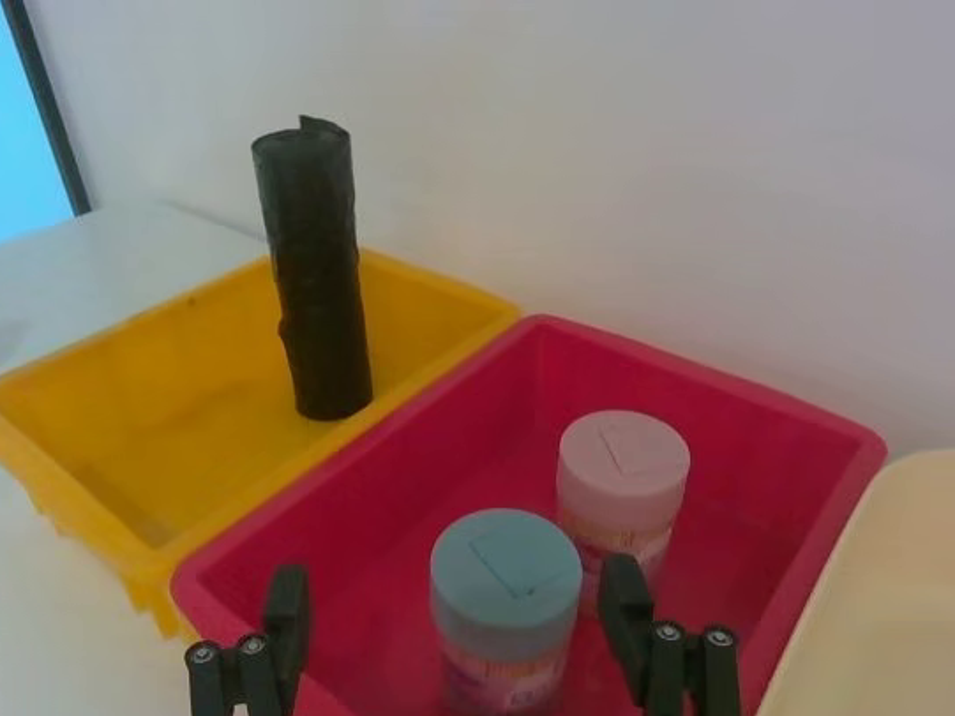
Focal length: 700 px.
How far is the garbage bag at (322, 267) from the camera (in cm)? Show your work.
Real span ≈ 4.3 cm
Opposite edges: (274, 274), (358, 262)
Span in pixels = √((358 - 274)² + (274 - 262)²) = 85 px
Distance from the camera = focal length × real span / span in pixels = 700 × 4.3 / 85 = 35.4 cm
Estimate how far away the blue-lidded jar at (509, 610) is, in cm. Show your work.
Real span ≈ 4.4 cm
Opposite edges: (433, 610), (576, 610)
Span in pixels = 576 - 433 = 143 px
Distance from the camera = focal length × real span / span in pixels = 700 × 4.4 / 143 = 21.5 cm
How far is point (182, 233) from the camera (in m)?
0.625
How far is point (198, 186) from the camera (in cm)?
64.2
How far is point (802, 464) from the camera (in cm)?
29.7
